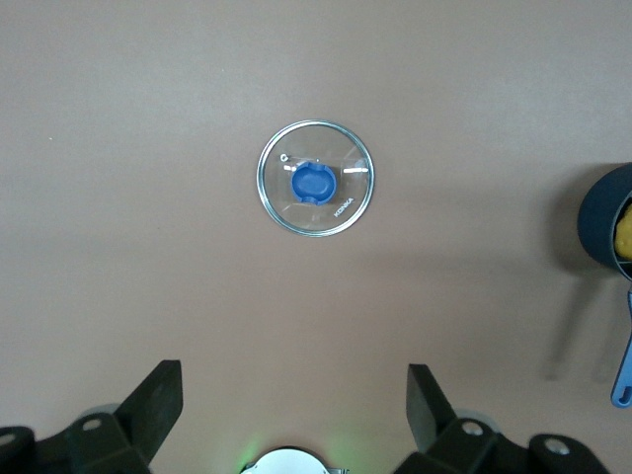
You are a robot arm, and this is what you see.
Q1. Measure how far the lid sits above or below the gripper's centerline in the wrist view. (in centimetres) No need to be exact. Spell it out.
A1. Eleven centimetres up.

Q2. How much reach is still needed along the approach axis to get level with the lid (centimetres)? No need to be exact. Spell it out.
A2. Thirty-six centimetres.

